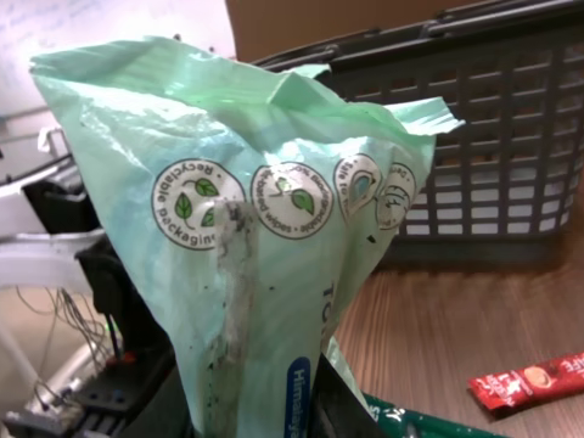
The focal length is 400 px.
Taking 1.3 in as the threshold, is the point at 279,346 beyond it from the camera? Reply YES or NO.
YES
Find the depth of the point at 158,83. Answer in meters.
0.079 m
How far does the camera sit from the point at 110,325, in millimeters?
415 mm
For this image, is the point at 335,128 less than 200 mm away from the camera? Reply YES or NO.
YES
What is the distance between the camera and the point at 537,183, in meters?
0.436 m
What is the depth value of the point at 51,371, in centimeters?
155.6 cm
